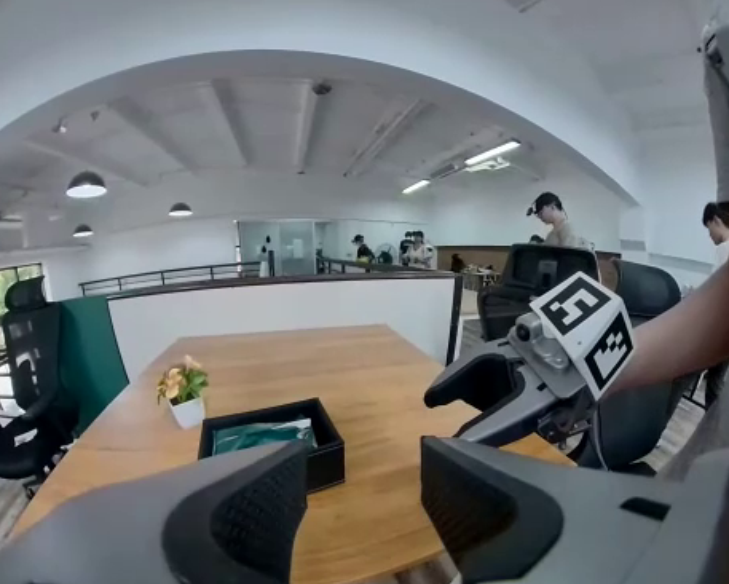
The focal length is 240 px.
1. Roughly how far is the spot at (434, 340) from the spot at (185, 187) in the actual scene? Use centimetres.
Close to 643.3 centimetres.
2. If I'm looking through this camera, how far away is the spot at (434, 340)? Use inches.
Roughly 54.5 inches.
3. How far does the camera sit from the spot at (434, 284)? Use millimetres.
The camera is 1311 millimetres from the spot at (434, 284).
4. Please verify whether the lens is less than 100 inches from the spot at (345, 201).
Nope.
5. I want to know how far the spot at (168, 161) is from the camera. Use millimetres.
Roughly 3966 millimetres from the viewpoint.
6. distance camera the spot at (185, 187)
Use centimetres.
About 480.1 centimetres from the camera.
